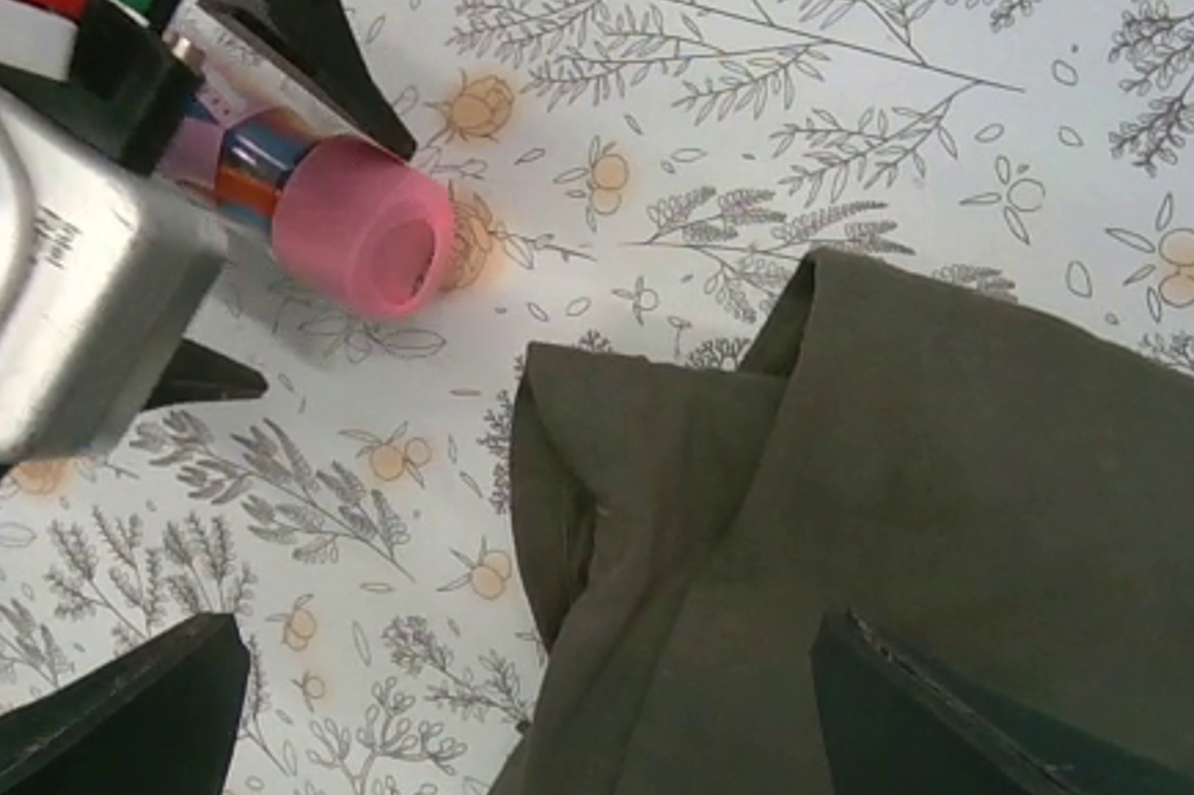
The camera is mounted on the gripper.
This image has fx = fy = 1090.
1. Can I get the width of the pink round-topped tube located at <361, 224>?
4.8 centimetres
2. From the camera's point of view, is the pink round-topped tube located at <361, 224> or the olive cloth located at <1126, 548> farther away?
The pink round-topped tube
